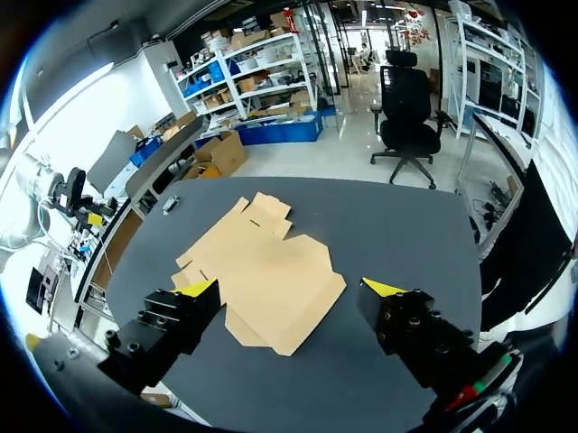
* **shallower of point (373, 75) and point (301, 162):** point (301, 162)
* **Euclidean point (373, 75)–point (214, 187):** 5.43m
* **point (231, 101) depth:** 2.50m
